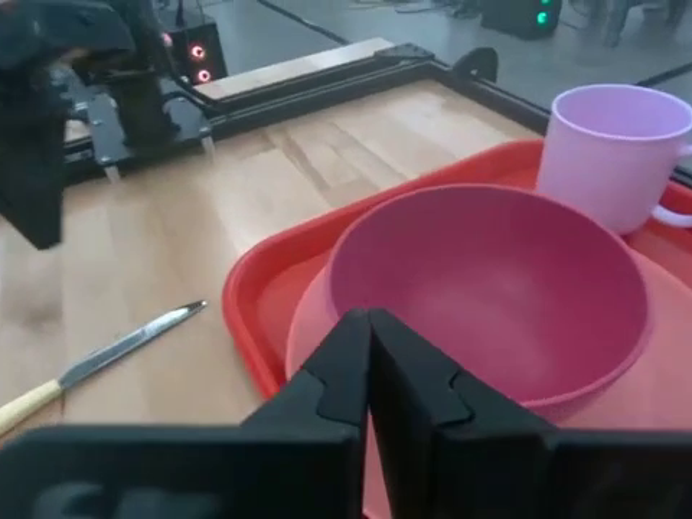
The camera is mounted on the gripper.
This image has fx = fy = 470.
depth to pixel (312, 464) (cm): 3
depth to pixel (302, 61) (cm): 70
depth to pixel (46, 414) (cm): 28
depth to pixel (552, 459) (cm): 4
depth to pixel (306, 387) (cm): 7
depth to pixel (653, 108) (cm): 34
